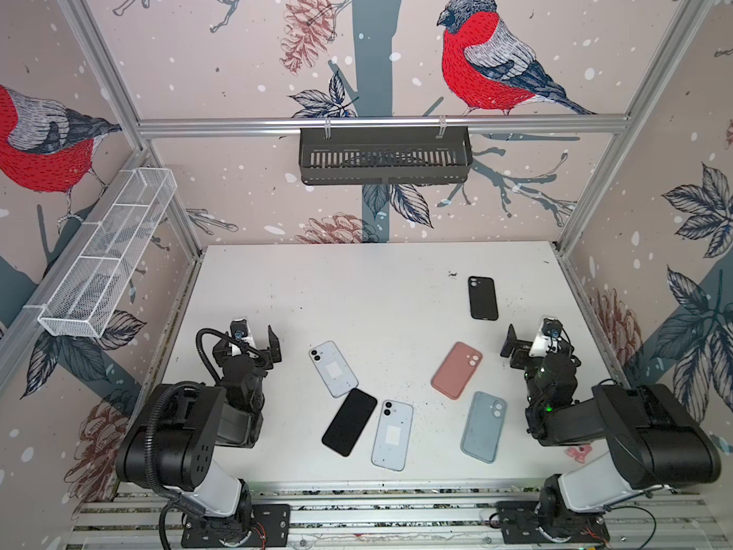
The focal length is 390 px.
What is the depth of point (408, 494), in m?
0.810
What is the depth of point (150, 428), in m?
0.445
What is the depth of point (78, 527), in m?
0.760
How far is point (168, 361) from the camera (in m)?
0.993
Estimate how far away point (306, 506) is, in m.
0.785
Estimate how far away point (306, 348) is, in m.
1.000
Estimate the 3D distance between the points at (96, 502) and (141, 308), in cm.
43.9
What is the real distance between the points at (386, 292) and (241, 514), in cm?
64.6
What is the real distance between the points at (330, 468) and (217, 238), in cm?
79.2
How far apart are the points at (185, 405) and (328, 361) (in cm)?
46.8
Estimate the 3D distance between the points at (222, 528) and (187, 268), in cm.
81.1
